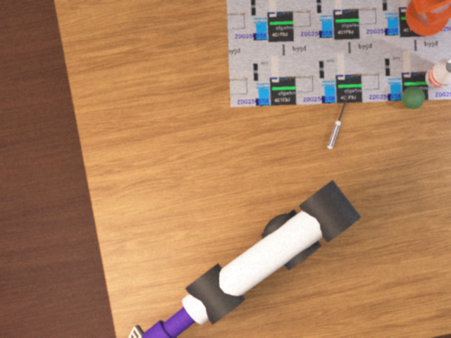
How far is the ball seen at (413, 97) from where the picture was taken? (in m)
3.10
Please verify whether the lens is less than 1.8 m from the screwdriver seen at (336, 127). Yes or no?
No.
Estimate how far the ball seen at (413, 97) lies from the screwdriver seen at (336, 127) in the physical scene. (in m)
0.20
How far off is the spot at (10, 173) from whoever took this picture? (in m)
3.92
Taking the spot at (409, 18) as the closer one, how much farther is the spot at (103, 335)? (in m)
0.76
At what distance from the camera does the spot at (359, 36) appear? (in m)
3.16
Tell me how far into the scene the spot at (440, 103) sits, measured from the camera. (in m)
3.15
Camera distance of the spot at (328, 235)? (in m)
2.85
